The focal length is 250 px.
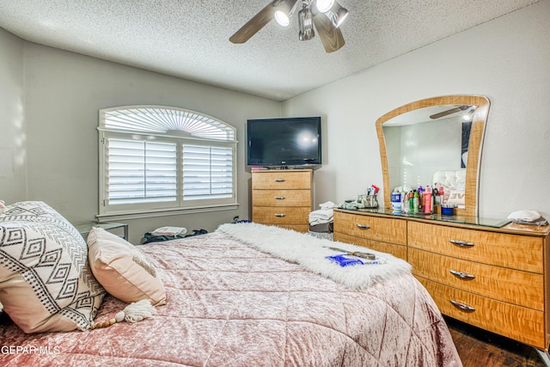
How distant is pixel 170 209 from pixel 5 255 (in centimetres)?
244

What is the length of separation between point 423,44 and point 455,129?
2.99ft

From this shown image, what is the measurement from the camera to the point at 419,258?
203 centimetres

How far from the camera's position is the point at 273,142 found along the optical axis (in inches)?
141

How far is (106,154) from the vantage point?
2.70 metres

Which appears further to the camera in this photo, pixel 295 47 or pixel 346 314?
pixel 295 47

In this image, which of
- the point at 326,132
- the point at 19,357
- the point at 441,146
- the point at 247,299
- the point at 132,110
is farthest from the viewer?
the point at 326,132

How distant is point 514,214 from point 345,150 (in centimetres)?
178

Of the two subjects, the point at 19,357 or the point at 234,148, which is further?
the point at 234,148

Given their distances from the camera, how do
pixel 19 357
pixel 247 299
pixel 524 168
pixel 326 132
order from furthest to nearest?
pixel 326 132
pixel 524 168
pixel 247 299
pixel 19 357

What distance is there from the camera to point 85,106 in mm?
2602

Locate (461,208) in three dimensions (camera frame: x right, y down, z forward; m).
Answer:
(1.67, 0.22, 2.20)

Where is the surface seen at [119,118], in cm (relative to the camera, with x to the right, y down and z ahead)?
(-176, -74, 279)

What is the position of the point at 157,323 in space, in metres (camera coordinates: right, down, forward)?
(-0.41, 0.49, 0.87)

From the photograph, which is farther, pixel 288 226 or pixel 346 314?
pixel 288 226

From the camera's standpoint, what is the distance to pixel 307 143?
352cm

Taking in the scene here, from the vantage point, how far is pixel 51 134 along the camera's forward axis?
243 centimetres

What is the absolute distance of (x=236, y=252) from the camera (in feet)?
5.57

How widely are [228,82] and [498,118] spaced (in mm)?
2929

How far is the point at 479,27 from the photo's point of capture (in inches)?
83.2

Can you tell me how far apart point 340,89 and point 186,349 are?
329 cm

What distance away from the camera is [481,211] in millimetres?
2115

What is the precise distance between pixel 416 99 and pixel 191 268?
262 centimetres
